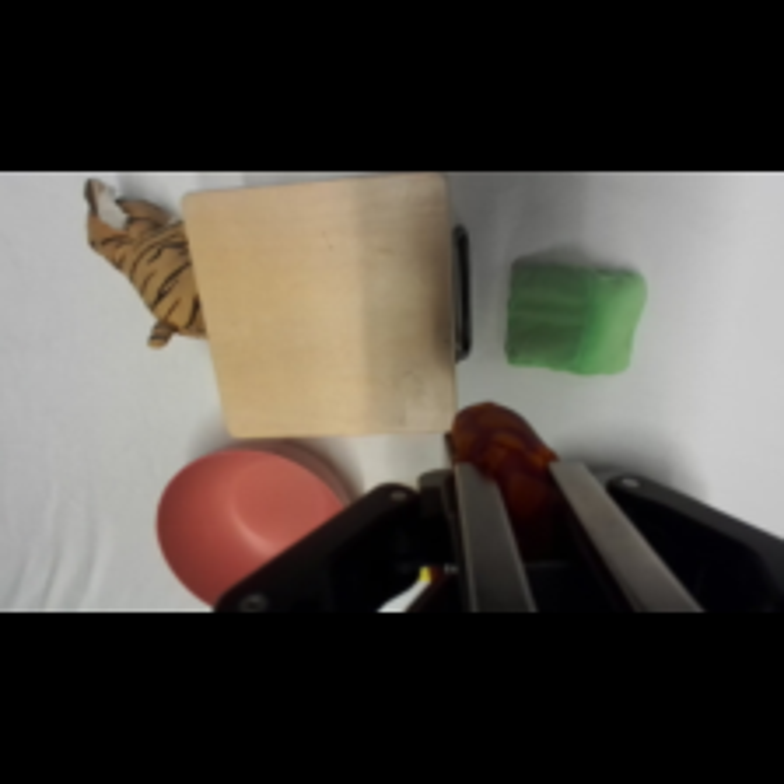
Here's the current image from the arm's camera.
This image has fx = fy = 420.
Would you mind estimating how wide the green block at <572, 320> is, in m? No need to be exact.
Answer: 0.09
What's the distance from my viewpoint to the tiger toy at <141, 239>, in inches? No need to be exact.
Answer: 12
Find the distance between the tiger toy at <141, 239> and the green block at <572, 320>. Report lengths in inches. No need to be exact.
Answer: 12
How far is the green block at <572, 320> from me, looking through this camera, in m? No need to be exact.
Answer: 0.30
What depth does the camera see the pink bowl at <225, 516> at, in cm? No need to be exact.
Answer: 41
